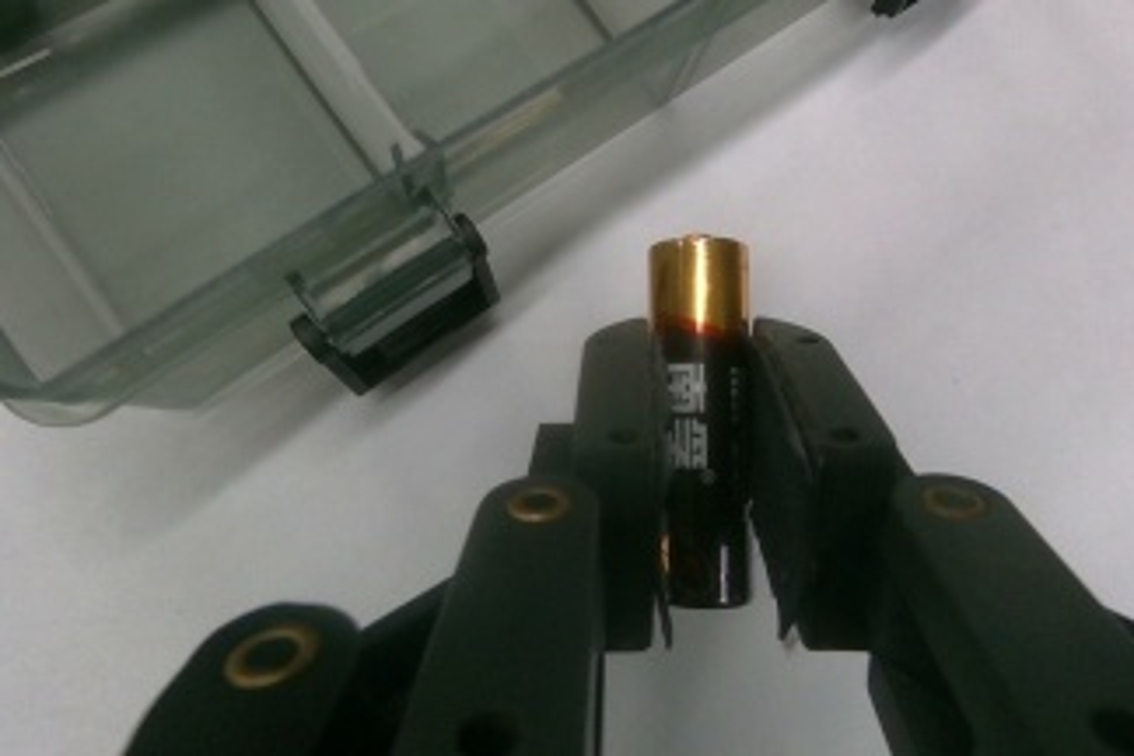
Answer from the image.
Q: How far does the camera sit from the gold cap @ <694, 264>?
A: About 4 in
